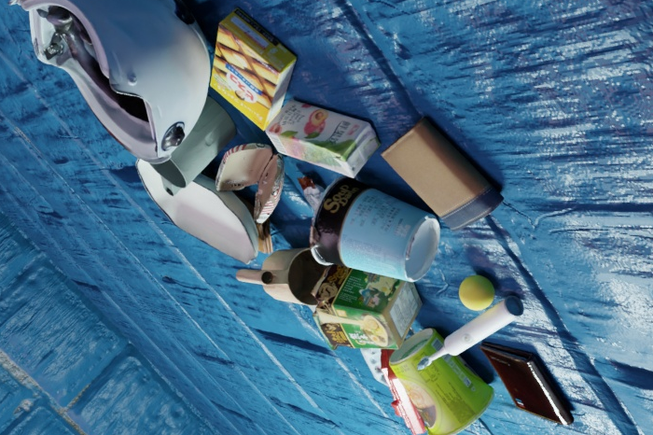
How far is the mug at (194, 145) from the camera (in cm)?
115.0
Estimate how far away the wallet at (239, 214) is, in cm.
133.5
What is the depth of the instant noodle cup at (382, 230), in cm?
97.4
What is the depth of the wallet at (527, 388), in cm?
110.1
